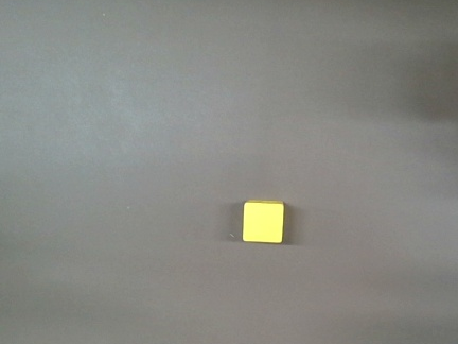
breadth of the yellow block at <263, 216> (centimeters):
5.1
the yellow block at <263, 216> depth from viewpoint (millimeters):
514
